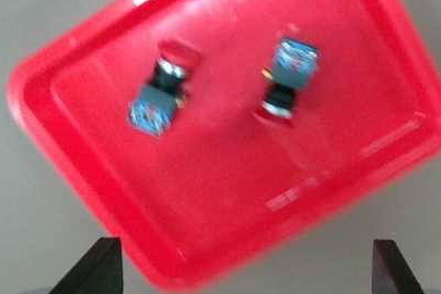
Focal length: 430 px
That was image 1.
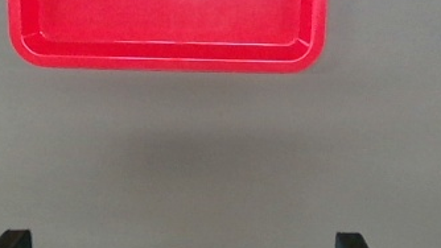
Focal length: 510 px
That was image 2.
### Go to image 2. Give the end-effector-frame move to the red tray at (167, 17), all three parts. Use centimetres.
Approximately 4.6 cm left, 6.2 cm up and 40.2 cm forward.

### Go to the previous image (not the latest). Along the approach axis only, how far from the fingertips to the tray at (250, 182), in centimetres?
24.6 cm more.

